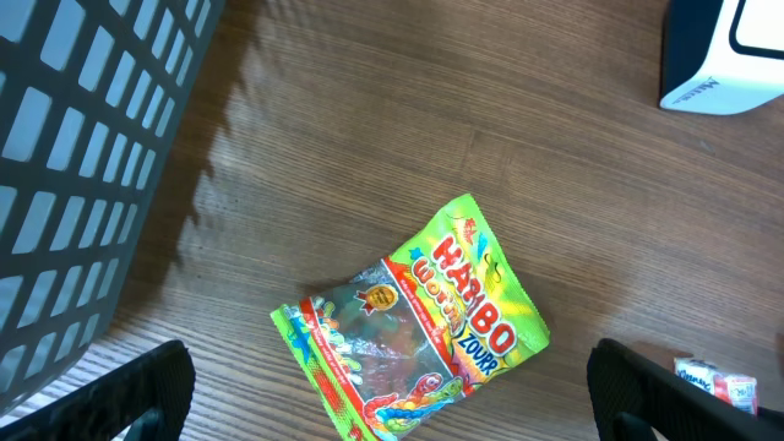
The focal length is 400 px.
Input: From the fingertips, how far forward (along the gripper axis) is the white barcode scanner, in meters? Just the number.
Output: 0.255
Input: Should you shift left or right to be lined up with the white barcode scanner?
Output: right
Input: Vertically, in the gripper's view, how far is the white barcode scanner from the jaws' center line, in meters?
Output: 0.057 up
